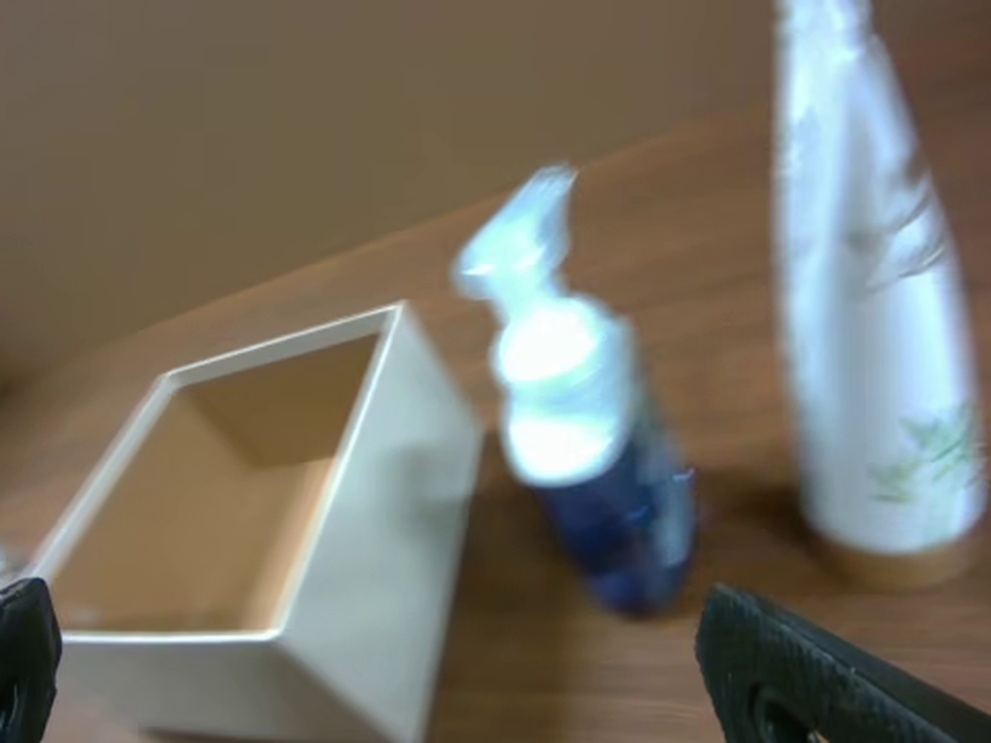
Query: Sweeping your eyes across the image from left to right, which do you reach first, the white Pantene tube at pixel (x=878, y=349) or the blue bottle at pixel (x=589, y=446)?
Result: the blue bottle
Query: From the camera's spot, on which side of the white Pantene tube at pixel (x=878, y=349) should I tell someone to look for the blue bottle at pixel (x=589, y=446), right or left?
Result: left
